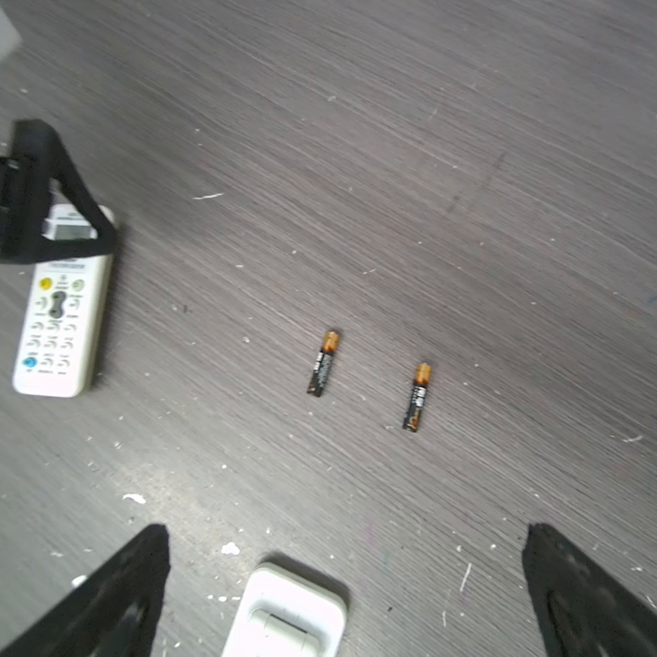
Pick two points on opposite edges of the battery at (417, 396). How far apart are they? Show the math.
True size: about 4.3 cm
Opposite edges: (410, 430), (426, 363)
Size in the image = sqrt((426 - 410)^2 + (430 - 363)^2) = 69 px
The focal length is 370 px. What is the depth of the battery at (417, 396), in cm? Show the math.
Distance from the camera = focal length * true size / size in the image = 370 * 4.3 / 69 = 23.1 cm
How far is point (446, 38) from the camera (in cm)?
30.1
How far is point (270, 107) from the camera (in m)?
0.302
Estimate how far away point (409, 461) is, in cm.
24.7
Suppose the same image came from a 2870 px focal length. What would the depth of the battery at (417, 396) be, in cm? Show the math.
Distance from the camera = focal length * true size / size in the image = 2870 * 4.3 / 69 = 178.9 cm
